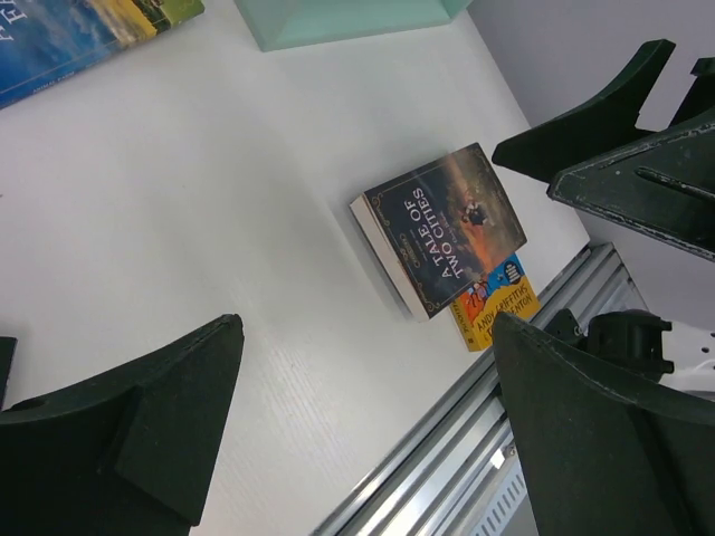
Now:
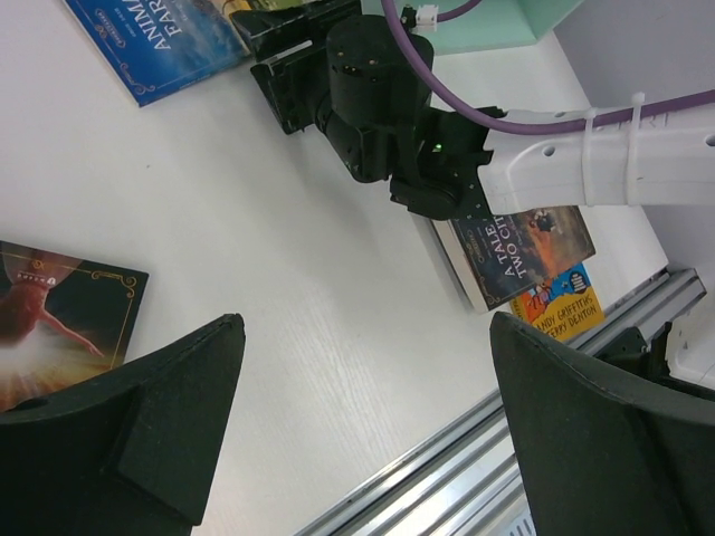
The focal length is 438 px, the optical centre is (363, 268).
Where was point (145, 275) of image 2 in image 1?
[13, 339]
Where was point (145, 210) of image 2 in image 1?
[4, 253]
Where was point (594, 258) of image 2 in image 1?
[526, 246]
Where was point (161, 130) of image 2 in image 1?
[14, 147]
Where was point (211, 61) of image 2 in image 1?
[74, 56]
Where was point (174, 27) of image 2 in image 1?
[15, 11]
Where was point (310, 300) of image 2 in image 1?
hidden
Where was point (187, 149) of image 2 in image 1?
[54, 169]
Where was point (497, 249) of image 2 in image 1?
[432, 250]
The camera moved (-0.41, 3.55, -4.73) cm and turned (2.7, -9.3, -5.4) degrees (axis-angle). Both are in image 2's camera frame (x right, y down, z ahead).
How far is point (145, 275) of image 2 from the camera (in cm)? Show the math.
Match in image 1: (13, 339)
Lens distortion: small
Without the rotation = (13, 339) rotated by (-2.7, 9.3, 5.4) degrees = (110, 325)
Parallax in y = 325 − 275 = 50 px
Pixels from centre = 325 − 268 = 57 px
Depth = (focal length × move down − pixels from centre × move ahead) ÷ parallax = (438 × 3.55 − 57 × (-4.73)) ÷ 50 = (1554.9 − (-269.61)) ÷ 50 = 1824.51 ÷ 50 = 36.5 cm
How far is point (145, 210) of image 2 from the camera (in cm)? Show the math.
Match in image 1: (4, 253)
Lens distortion: small
Without the rotation = (4, 253) rotated by (-2.7, 9.3, 5.4) degrees = (112, 247)
Parallax in y = 247 − 210 = 37 px
Pixels from centre = 247 − 268 = -21 px
Depth = (focal length × move down − pixels from centre × move ahead) ÷ parallax = (438 × 3.55 − (-21) × (-4.73)) ÷ 37 = (1554.9 − 99.33) ÷ 37 = 1455.57 ÷ 37 = 39.3 cm
